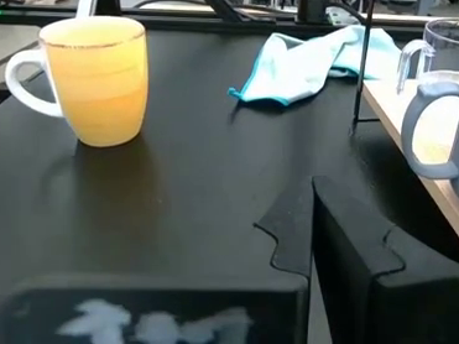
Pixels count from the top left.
Q: the cup at (x=90, y=55), width
A: Probably around 0.115 m.
Q: The blue cloth and the cup at (x=90, y=55): which is further from the camera?
A: The blue cloth is the farther one.
